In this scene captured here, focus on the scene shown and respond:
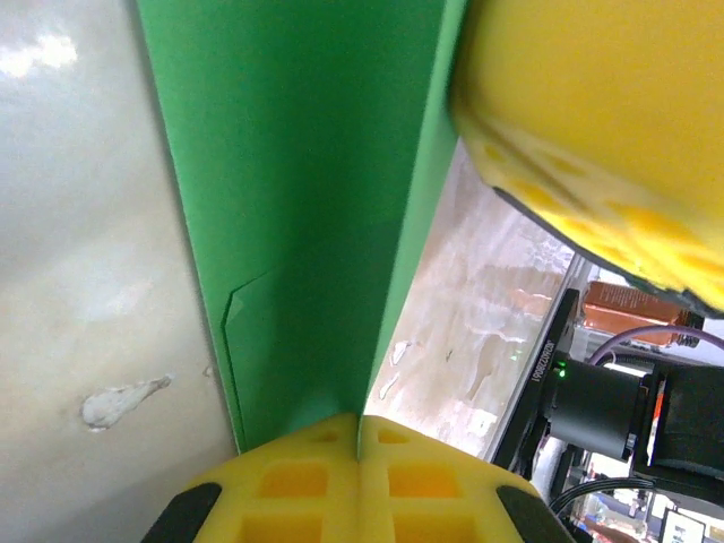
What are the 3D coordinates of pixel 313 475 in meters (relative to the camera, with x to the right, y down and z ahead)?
(-0.007, 0.032, 0.072)

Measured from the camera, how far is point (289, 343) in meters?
0.076

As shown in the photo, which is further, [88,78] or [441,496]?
[441,496]

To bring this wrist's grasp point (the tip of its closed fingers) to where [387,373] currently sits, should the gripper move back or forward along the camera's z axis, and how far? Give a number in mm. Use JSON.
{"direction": "forward", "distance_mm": 31}

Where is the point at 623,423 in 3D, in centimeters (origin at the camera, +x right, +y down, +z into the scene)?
(18.3, 10.1, 30.0)

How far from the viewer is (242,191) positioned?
6.1 centimetres

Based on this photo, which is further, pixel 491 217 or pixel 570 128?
pixel 491 217

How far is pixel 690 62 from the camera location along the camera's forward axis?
40mm

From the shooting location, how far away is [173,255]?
6.1 cm

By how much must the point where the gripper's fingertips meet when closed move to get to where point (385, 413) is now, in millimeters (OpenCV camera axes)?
(8, 6, 35)

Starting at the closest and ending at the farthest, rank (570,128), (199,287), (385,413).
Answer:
(570,128)
(199,287)
(385,413)

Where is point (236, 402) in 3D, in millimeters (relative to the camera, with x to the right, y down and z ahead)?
(-20, 22, 75)

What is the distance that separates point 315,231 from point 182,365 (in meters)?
0.028

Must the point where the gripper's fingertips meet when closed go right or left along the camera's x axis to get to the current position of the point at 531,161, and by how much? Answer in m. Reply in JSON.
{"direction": "right", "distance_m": 0.020}

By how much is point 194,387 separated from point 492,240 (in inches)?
5.56

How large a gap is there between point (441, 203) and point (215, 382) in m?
0.086

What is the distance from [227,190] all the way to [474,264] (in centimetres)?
12.4

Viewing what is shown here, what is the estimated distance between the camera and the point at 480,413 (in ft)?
0.729

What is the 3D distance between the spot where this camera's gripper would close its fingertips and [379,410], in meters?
0.033

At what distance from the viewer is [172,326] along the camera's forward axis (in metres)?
0.064

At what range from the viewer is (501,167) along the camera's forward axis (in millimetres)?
62

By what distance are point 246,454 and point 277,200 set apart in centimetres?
4.2

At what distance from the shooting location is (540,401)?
0.317m

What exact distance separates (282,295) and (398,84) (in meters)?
0.037

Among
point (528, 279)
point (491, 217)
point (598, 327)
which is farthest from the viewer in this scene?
point (598, 327)

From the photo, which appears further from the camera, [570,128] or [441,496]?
[441,496]

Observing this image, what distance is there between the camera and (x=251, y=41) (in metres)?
0.053
